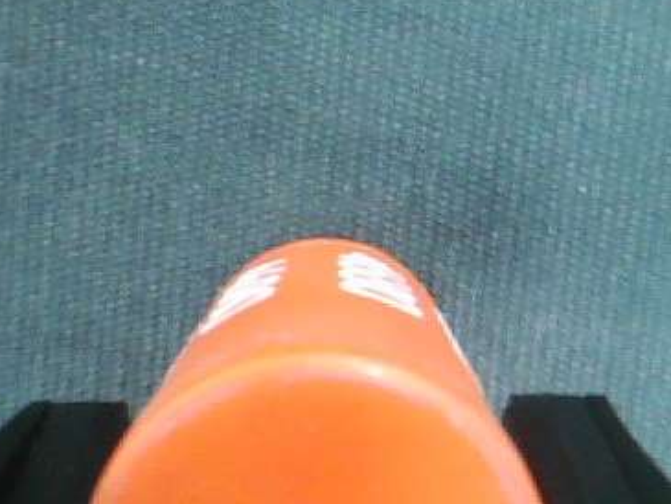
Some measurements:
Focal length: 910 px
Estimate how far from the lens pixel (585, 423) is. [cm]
10.4 cm
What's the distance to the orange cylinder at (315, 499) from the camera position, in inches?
3.2 in
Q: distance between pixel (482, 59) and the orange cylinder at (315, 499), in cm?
10.3 cm
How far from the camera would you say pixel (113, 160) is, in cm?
16.8 cm
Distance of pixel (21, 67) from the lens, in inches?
6.5 in
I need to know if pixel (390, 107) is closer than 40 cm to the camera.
Yes
